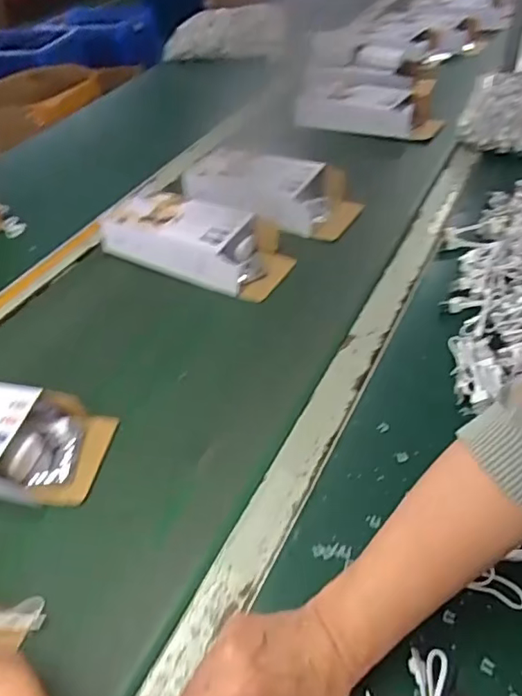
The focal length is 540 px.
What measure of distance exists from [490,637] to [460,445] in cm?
14.2

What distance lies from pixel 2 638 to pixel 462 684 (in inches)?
12.79

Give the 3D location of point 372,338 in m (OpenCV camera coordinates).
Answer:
(0.120, -0.011, 0.592)

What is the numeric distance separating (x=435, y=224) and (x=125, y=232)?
1.378 ft

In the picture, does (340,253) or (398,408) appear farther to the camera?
(340,253)

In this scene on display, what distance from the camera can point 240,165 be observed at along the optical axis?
2.579ft

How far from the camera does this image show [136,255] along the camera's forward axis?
28.00 inches

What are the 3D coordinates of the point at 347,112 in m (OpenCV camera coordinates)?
(0.148, -0.404, 0.931)

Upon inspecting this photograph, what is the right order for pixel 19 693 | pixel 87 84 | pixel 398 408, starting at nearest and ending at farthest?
pixel 19 693 < pixel 398 408 < pixel 87 84

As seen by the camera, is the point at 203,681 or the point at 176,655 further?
the point at 176,655

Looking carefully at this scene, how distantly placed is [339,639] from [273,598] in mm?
79

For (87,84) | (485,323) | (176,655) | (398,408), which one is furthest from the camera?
(87,84)

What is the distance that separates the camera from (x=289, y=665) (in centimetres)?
32.9

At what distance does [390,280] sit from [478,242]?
0.121 m

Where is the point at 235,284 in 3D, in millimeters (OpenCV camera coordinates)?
(-32, -80, 687)

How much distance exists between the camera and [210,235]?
682 mm

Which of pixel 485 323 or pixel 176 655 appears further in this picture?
pixel 485 323

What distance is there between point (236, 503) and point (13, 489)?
19.5 cm

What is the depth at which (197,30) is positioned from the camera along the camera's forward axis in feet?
4.051

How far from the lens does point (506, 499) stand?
1.048 ft

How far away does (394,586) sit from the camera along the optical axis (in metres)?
0.331

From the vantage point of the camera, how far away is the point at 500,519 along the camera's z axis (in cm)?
32.2

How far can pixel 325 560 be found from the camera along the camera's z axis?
1.378 feet
